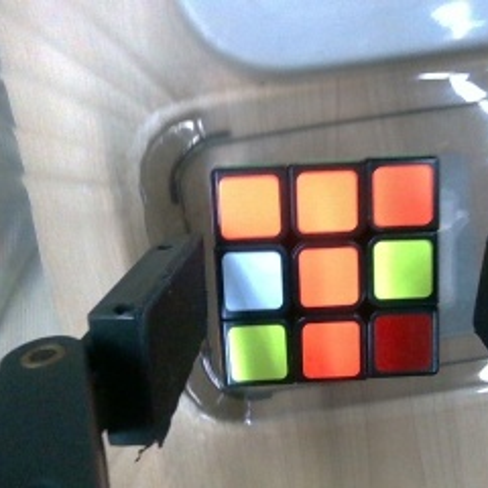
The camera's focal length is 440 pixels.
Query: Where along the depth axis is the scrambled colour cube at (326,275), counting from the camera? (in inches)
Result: roughly 4.5 inches
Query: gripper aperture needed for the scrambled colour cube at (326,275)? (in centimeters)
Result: roughly 5.6 centimeters
